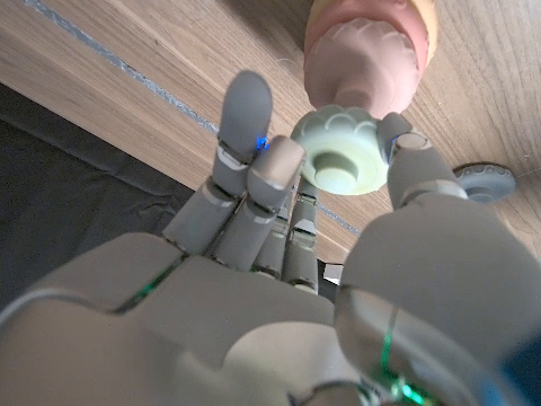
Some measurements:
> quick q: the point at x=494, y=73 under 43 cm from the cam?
Yes.
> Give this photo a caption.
A grey robot hand reaches for a pale green scalloped piece on a wooden surface.
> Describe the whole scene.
A grey robotic hand with jointed fingers reaches over a wood-grain surface, with its thumb and fingers around a pale green scalloped piece. Pink and yellowish pieces sit just beyond it, and a grey-blue round piece lies to the right. Dark fabric is visible on the left, and small green lights glow on the hand.
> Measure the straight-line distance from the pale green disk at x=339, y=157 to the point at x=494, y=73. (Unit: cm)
About 15.4 cm.
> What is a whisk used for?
Beating or mixing ingredients
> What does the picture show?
A grey robotic hand is holding or touching a pale green round piece beside pink scalloped pieces on a wooden surface.
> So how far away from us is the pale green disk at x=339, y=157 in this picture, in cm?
About 13.0 cm.
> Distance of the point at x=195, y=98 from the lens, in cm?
About 31.6 cm.
